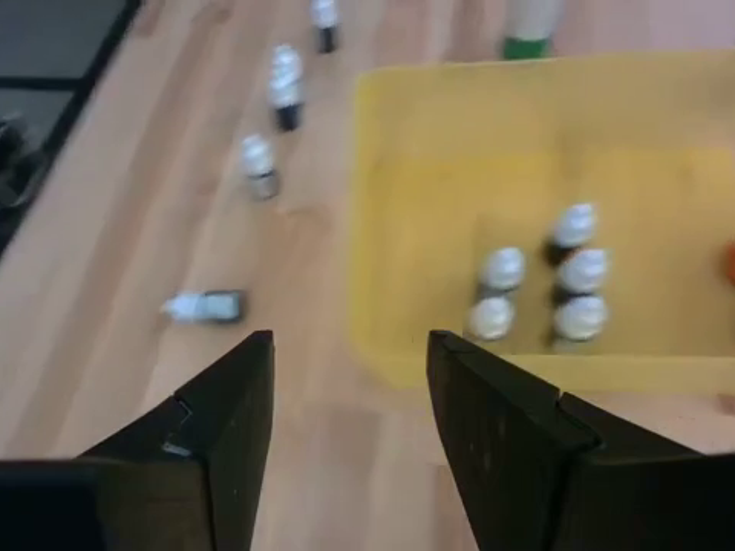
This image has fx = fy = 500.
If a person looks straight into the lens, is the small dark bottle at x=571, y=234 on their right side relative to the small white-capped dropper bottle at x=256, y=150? No
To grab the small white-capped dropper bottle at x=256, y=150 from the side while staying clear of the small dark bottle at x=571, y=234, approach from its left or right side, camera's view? Left
